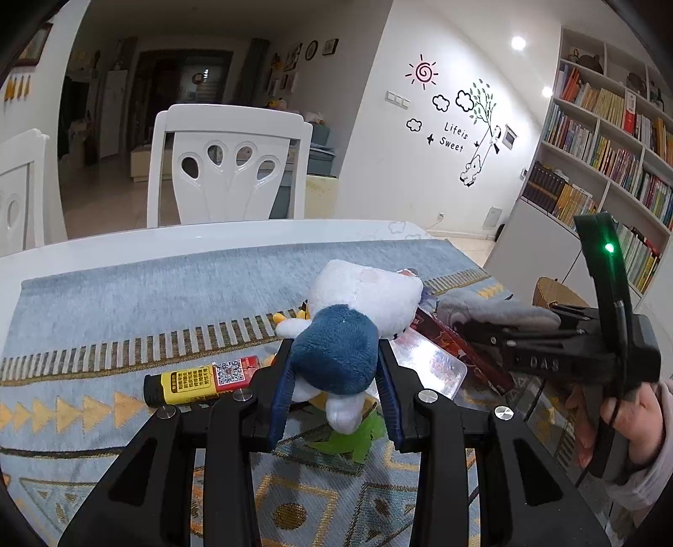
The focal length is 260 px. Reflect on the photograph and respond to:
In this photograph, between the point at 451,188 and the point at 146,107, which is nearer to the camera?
the point at 451,188

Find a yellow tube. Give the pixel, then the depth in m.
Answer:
[197, 381], 0.133 m

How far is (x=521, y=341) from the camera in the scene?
131mm

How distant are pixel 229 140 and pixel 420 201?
2420mm

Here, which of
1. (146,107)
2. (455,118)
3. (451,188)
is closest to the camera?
(455,118)

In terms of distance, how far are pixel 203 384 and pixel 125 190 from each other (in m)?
3.104

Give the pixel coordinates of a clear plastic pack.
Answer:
[433, 366]

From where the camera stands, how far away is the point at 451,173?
2.509 m

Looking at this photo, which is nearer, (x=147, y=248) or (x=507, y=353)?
(x=507, y=353)

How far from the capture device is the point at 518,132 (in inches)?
102.08

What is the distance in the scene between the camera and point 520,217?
1.231 m

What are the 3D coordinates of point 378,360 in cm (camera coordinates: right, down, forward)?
(1.9, 3.3, 10.3)

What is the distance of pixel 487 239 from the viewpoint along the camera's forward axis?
3824 mm

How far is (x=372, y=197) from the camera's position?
2.228 metres

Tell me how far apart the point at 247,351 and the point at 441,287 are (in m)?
0.272

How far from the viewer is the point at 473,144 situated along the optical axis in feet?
7.812

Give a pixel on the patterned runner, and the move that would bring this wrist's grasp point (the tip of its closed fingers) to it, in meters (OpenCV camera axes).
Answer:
[125, 294], offset (-0.190, -0.022, 0.051)

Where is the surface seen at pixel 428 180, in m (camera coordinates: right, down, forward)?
(0.990, -1.040, 2.417)

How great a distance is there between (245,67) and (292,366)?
5490 mm

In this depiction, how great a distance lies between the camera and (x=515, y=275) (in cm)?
131.7

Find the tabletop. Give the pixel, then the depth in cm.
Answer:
(125, 248), 22.9 cm
